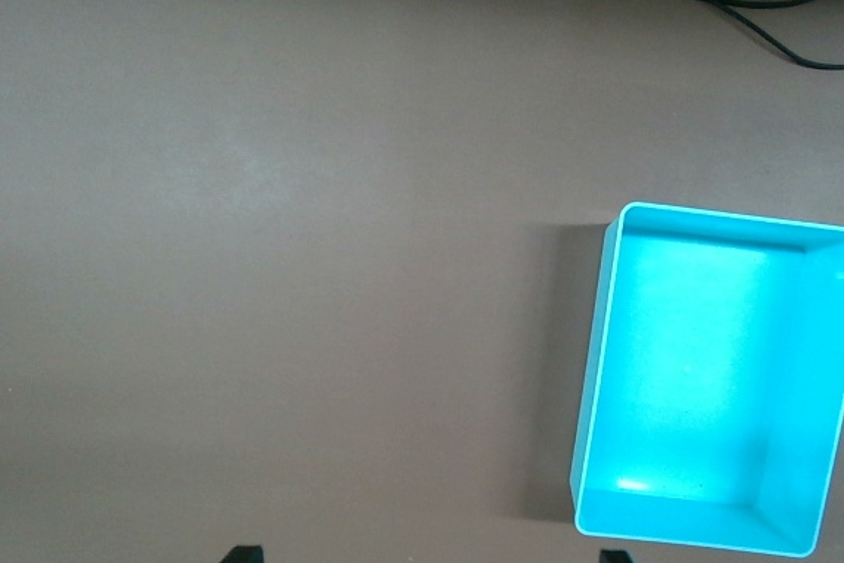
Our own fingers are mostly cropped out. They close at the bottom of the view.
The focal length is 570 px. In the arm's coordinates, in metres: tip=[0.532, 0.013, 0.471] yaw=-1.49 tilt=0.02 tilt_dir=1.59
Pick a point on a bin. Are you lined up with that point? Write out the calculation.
Bin: pixel (597, 367)
Where the gripper would land: (470, 359)
Error right in the image ≈ 0.124 m
Error up in the image ≈ 0.000 m
Image right, in the arm's axes = (cos(yaw), sin(yaw)) = (cos(-1.49), sin(-1.49)) = (0.081, -0.997)
Image up, in the arm's axes = (-sin(yaw), cos(yaw)) = (0.997, 0.081)
Move = error right × image right + error up × image up = 0.124 × (0.081, -0.997) + 0.000 × (0.997, 0.081) = (0.010, -0.124) m
Goal = tip + move = (0.532, 0.013) + (0.010, -0.124) = (0.542, -0.111) m
Distance to move = √(0.010² + (-0.124)²) = 0.124 m
Lined up (within 0.02 m)? 0.124 ≥ 0.02, so no
